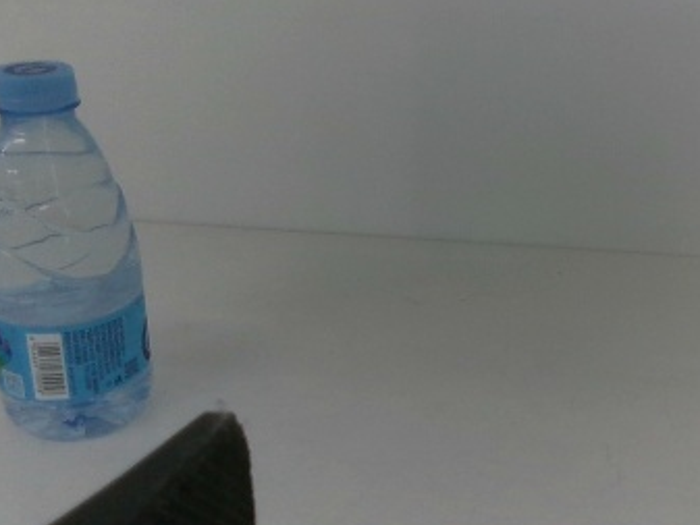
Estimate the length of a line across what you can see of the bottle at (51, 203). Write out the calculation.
Actual size: about 16.5 cm
Edge pixels: (35, 63), (79, 436)
Size in pixels = sqrt((79 - 35)^2 + (436 - 63)^2) = 376 px
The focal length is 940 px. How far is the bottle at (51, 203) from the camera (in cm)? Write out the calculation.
Distance = focal length * actual size / size in pixels = 940 * 16.5 / 376 = 41.2 cm
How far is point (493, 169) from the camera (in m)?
0.634
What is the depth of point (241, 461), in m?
0.115
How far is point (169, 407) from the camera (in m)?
0.455
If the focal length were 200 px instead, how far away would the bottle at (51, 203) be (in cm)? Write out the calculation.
Distance = focal length * actual size / size in pixels = 200 * 16.5 / 376 = 8.8 cm
